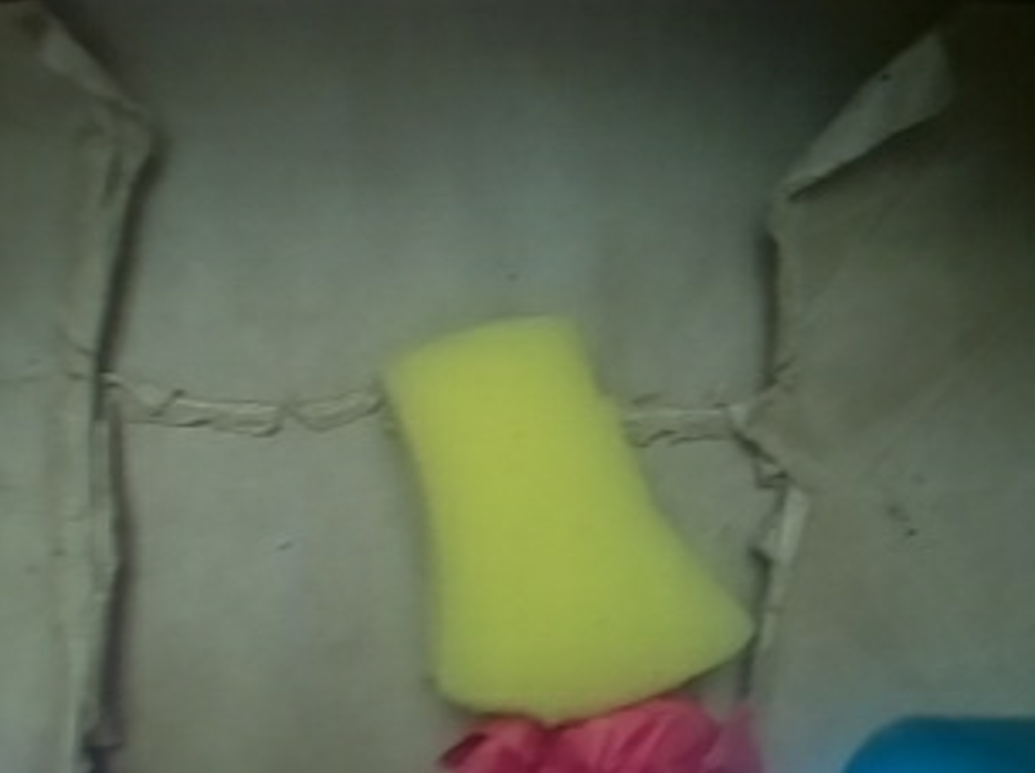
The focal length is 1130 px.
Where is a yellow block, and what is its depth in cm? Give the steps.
Location: (575, 605)
Endpoints: (429, 343), (621, 702)
Apparent size = sqrt((621 - 429)**2 + (702 - 343)**2) = 407 px
Actual size ~ 5.3 cm
Depth = focal length * actual size / apparent size = 1130 * 5.3 / 407 = 14.7 cm
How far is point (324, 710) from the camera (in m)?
0.17
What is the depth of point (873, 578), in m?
0.17
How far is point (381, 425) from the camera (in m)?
0.17
